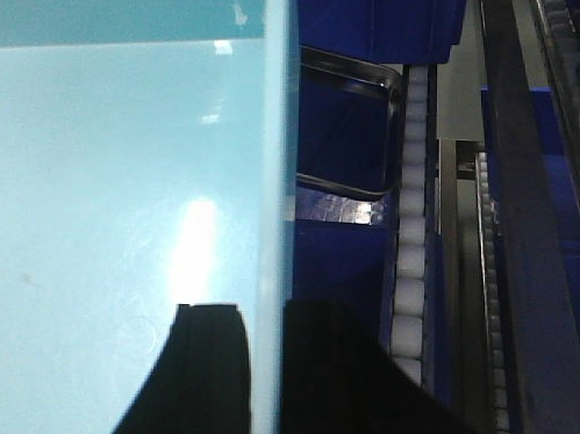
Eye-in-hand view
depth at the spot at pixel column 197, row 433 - 3.1 inches
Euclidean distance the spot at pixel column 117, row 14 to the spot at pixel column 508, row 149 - 16.5 inches
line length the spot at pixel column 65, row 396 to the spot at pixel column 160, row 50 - 5.3 inches
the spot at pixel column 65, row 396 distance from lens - 7.7 inches
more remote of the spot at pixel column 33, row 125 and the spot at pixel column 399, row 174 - the spot at pixel column 399, row 174
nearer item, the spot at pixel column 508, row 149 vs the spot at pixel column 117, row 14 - the spot at pixel column 117, row 14
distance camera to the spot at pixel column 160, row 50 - 9.0 inches
